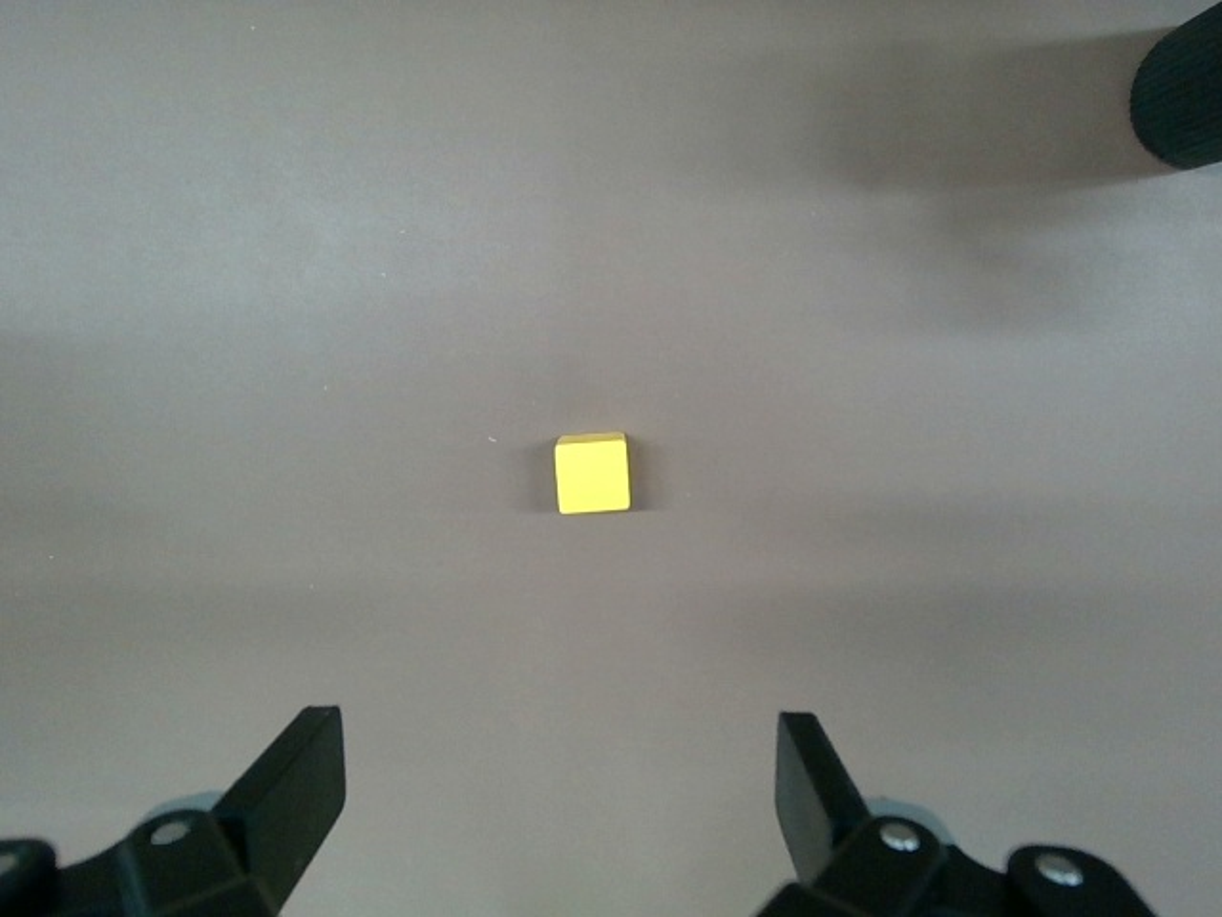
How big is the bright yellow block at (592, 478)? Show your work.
Physical span ≈ 5.3 cm
Opposite edges: (589, 434), (595, 510)
Apparent span = sqrt((595 - 589)^2 + (510 - 434)^2) = 76 px
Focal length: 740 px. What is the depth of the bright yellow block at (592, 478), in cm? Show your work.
Depth = focal length * physical span / apparent span = 740 * 5.3 / 76 = 51.6 cm
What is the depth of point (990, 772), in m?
0.598
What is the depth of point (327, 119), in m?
0.524
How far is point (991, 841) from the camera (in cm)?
60.9
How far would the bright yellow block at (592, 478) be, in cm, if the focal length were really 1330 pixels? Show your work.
Depth = focal length * physical span / apparent span = 1330 * 5.3 / 76 = 92.8 cm
